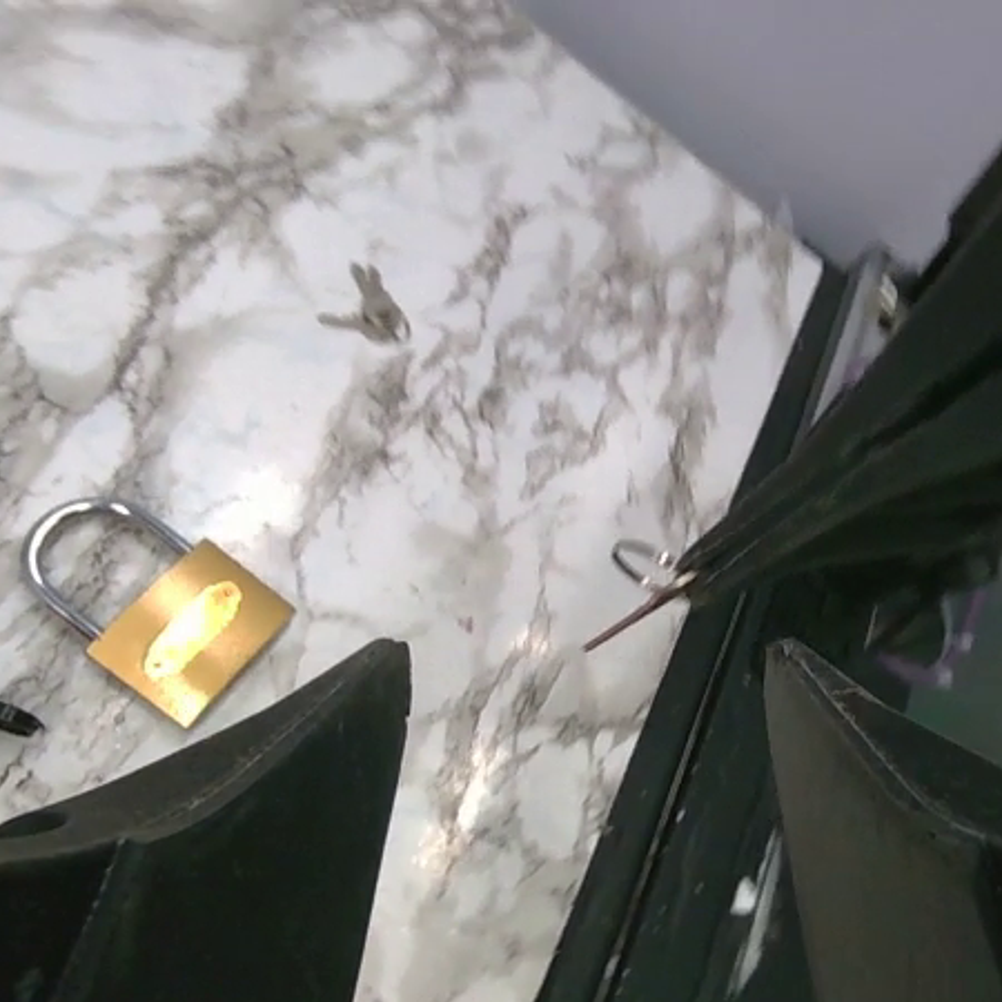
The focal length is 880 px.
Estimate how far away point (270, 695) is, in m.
0.379
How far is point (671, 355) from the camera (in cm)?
56.7
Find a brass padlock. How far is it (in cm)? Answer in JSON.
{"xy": [181, 644], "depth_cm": 35.4}
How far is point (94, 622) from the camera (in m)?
0.354
